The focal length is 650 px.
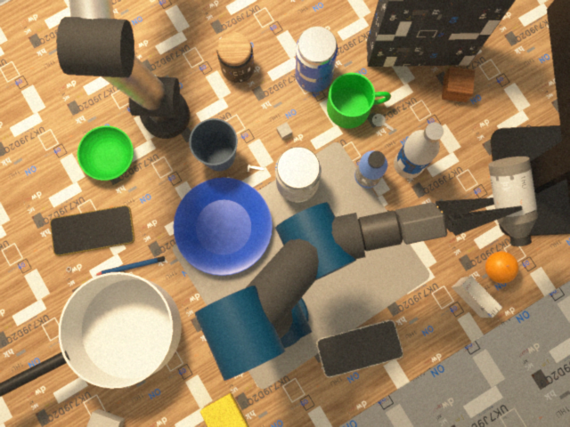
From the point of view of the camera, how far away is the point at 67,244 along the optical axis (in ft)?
4.163

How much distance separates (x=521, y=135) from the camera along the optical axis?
1299mm

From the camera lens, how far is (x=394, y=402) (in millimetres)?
2119

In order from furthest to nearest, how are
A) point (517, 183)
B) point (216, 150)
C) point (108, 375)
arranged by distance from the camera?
1. point (216, 150)
2. point (108, 375)
3. point (517, 183)

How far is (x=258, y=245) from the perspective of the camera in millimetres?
1259

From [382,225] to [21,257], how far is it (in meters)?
0.735

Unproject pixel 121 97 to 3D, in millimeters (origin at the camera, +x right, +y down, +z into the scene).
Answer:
(-333, -237, 1325)

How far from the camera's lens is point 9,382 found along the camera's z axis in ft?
3.633

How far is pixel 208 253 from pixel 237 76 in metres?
0.355

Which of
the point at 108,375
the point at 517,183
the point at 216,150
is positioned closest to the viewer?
the point at 517,183

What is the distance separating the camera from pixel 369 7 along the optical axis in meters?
1.355

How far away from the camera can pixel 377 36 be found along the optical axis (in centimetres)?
119.1

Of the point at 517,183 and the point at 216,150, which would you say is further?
the point at 216,150

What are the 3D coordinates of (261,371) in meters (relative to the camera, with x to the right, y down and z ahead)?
(-0.045, 0.301, 1.236)

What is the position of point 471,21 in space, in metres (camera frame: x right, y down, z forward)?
(0.326, -0.336, 1.136)

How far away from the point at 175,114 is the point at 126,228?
0.818 feet

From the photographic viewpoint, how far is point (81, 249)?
126.7 centimetres

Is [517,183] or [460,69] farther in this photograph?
[460,69]

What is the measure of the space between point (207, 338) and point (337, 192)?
0.523 meters

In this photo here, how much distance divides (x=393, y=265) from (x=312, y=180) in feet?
0.821

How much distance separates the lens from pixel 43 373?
112.2 centimetres

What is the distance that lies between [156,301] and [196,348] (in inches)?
4.70

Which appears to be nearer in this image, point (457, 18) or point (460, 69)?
point (457, 18)
